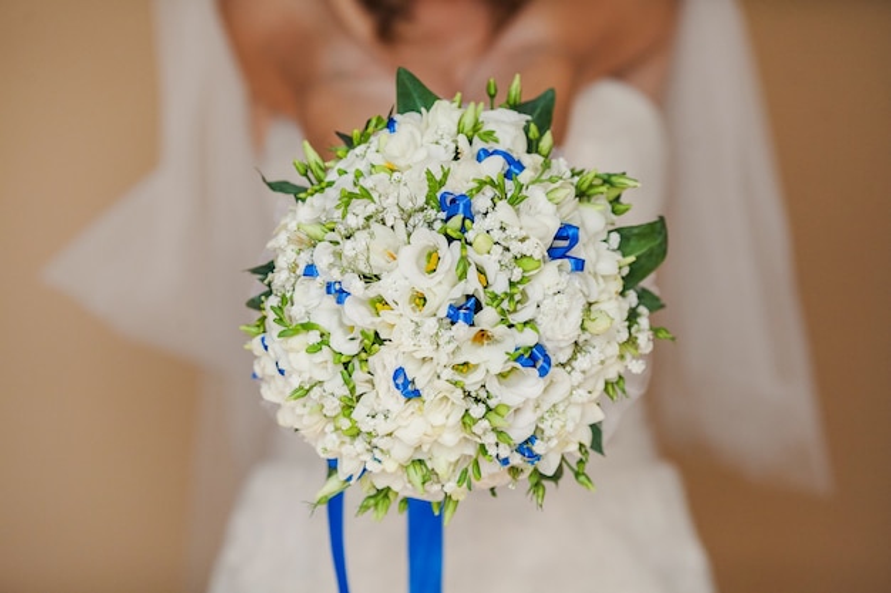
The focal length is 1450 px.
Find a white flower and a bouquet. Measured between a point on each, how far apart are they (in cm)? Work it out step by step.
White flower: at (426, 259), depth: about 80.4 cm
Bouquet: at (453, 305), depth: about 79.5 cm
Gap in the image plane: about 2.9 cm
Depth gap = 80.4 - 79.5 = 0.9 cm
Straight-line distance = sqrt(gap in the image plane^2 + depth gap^2) = sqrt(2.9^2 + 0.9^2) = 3.0 cm
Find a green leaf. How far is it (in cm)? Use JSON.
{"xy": [644, 249], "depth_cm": 89.9}
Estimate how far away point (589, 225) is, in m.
0.858
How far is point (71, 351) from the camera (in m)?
1.201
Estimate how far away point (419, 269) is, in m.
0.797
